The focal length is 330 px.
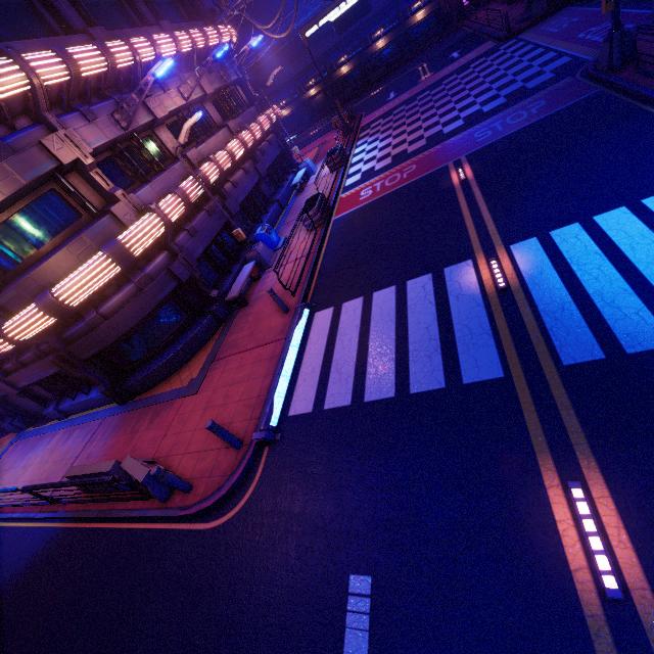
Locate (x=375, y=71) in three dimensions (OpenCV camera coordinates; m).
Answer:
(5.87, -30.97, 39.56)

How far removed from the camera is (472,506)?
4.75 m

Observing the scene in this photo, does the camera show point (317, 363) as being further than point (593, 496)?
Yes

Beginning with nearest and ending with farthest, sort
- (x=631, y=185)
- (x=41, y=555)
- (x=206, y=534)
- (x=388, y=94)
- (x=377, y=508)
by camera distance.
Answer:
(x=377, y=508)
(x=206, y=534)
(x=631, y=185)
(x=41, y=555)
(x=388, y=94)

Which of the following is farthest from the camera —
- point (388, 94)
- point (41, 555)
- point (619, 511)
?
point (388, 94)

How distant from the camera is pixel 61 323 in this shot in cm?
1117

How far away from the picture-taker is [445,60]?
27547 millimetres

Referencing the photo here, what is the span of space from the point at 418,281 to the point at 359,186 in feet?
33.1

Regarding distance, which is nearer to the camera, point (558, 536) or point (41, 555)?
point (558, 536)

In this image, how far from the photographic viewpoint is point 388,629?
14.1ft

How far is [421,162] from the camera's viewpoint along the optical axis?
1477 cm

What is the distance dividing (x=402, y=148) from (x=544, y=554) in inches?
725

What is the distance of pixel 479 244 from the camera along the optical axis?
871 centimetres

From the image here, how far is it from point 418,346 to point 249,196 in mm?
15430

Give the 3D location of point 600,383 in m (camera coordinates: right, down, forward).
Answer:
(4.16, 0.86, 4.98)

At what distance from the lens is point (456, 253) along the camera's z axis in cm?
897

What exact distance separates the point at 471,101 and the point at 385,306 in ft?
48.6

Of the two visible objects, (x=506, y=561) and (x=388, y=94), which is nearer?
(x=506, y=561)

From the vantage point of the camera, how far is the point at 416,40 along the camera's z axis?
39.9m

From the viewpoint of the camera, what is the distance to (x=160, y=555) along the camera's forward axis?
7.14 m

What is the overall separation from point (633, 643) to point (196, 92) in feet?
72.3

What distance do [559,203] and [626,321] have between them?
4177mm

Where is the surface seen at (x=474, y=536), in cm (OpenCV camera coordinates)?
(203, 289, 450)
